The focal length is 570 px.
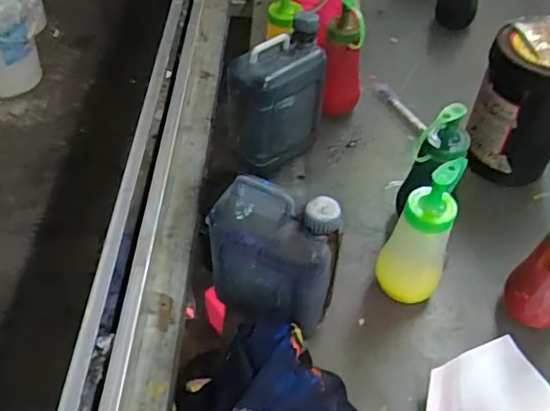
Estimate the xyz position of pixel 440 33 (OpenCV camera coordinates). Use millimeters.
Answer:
(255, -266, 885)

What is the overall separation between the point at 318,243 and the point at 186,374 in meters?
0.747

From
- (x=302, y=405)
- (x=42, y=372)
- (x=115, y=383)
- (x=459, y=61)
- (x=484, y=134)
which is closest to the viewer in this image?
(x=302, y=405)

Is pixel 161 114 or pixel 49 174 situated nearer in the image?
pixel 161 114

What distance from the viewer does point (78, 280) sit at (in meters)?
1.461

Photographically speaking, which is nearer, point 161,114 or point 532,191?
point 532,191

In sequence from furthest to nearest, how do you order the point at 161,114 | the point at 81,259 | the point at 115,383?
the point at 81,259 > the point at 161,114 > the point at 115,383

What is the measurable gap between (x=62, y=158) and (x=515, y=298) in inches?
58.26

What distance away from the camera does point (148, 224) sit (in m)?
0.612

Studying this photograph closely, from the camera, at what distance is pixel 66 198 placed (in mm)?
1652

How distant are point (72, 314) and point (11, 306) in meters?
0.152

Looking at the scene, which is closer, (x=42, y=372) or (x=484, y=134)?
(x=484, y=134)

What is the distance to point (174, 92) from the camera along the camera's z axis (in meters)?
0.774

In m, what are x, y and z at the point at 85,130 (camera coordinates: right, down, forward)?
(-0.598, -0.237, 1.814)

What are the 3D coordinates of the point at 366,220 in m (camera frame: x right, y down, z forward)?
(0.103, 0.016, 0.643)

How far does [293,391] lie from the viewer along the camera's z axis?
43.8 cm

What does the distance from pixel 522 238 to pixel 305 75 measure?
0.953ft

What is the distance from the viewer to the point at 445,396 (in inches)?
19.69

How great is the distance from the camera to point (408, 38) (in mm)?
871

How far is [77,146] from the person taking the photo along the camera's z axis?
176.9 cm

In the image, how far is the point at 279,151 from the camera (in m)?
0.664

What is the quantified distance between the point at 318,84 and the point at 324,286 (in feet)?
0.804

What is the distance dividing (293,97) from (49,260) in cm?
111.4
